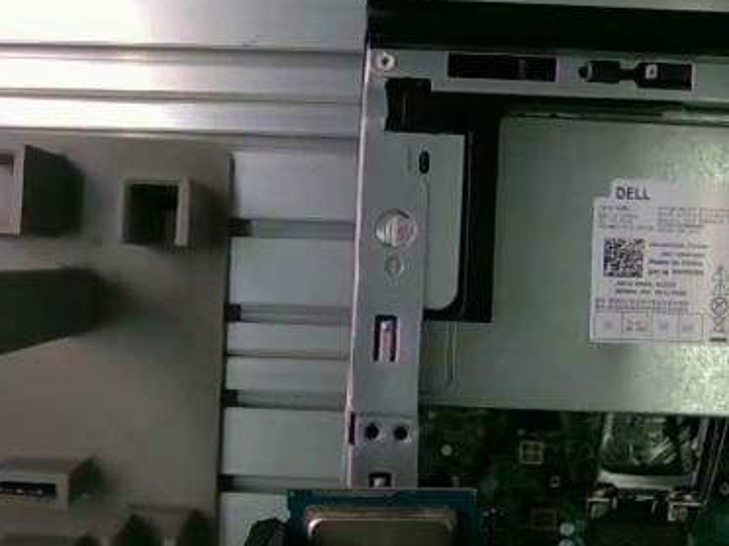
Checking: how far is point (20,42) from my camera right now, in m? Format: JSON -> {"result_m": 0.358}
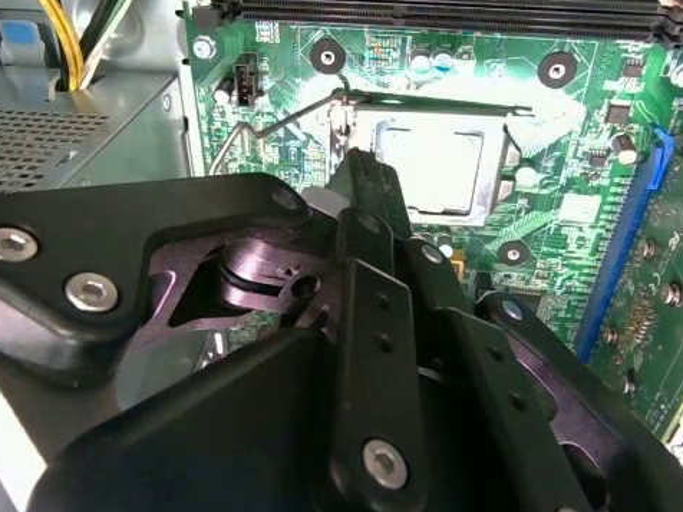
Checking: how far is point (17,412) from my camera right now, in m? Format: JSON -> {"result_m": 0.063}
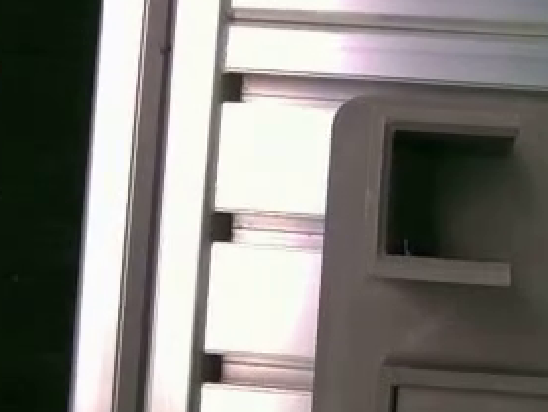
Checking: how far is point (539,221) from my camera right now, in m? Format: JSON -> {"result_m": 0.201}
